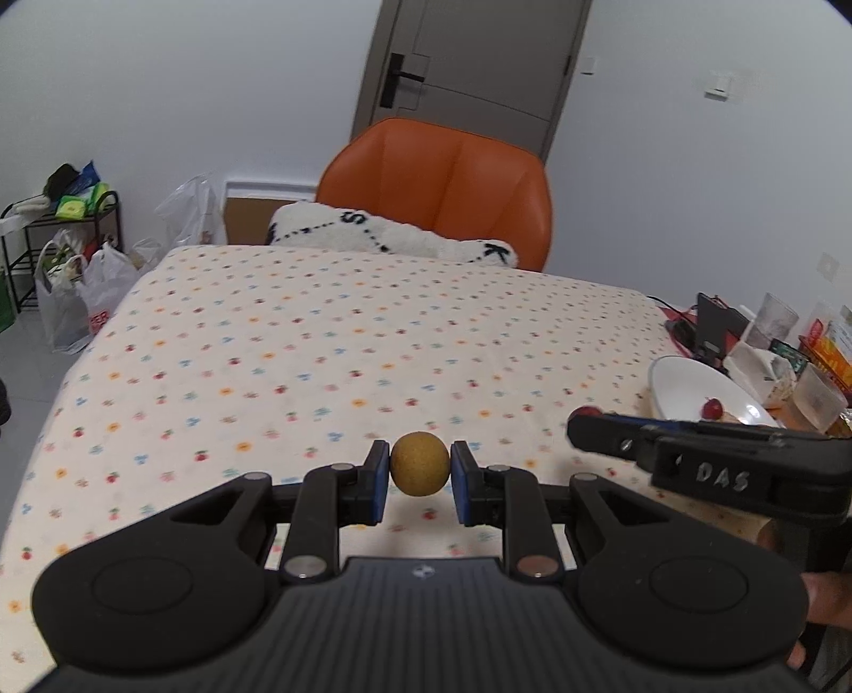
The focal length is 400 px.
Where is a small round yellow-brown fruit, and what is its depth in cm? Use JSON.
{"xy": [420, 464], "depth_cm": 13.9}
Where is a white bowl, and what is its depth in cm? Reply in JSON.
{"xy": [687, 384], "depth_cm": 33.5}
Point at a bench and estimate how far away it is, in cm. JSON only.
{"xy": [319, 341], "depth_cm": 30.0}
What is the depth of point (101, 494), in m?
0.147
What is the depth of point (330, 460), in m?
0.212
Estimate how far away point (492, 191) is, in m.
0.732
